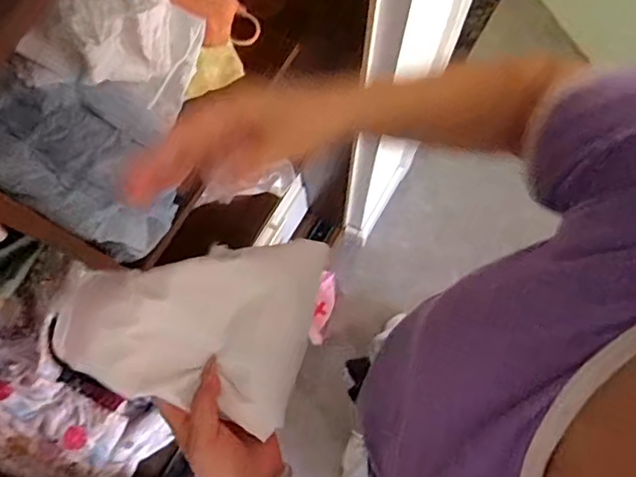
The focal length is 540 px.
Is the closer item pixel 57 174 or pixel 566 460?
pixel 566 460

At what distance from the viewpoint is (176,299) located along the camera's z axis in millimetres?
382

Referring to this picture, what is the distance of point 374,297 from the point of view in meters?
1.528

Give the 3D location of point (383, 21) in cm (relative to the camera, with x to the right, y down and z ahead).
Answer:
(7.1, -23.3, 58.0)

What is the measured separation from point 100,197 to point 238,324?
30.4 cm

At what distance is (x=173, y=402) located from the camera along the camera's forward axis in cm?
40.1

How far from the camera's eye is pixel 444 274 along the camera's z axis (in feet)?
5.037

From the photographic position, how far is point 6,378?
1.190 metres

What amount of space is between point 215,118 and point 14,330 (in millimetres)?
1097

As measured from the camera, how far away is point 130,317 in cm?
37.9

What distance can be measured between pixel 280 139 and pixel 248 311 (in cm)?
13.8

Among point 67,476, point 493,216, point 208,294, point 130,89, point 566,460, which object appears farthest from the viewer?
point 493,216

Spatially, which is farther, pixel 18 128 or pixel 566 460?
pixel 18 128

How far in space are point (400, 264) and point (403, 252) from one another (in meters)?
0.036

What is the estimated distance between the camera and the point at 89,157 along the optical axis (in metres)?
0.623

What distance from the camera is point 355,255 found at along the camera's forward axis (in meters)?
1.509

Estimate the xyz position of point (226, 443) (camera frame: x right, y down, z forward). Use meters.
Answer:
(-0.067, 0.150, 0.393)

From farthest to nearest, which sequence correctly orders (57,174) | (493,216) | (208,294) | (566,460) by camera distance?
(493,216) > (57,174) > (208,294) > (566,460)

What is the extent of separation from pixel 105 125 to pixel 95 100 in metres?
0.030

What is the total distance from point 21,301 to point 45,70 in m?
0.745

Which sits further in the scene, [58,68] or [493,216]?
[493,216]

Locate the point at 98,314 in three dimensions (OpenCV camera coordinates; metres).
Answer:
(-0.155, 0.053, 0.380)

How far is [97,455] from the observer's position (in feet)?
4.063
